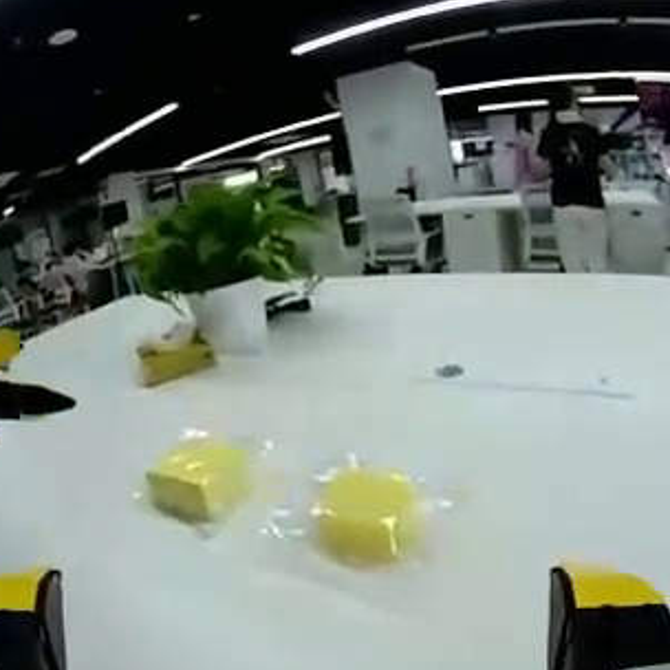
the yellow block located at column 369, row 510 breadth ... 7.8cm
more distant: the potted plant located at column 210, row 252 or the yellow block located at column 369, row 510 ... The potted plant
